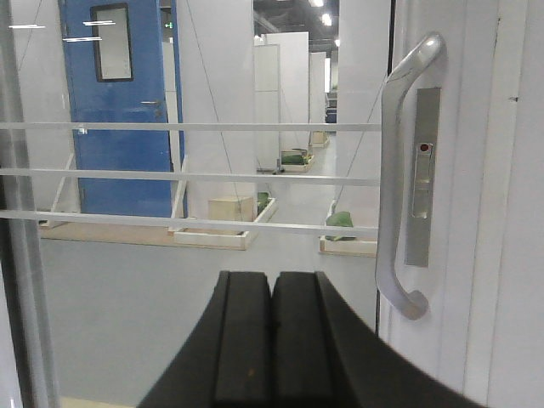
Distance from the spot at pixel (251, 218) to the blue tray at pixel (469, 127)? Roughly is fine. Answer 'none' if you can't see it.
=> none
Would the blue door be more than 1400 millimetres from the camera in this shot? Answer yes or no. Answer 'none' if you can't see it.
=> no
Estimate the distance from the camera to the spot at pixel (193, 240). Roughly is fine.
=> about 587 millimetres
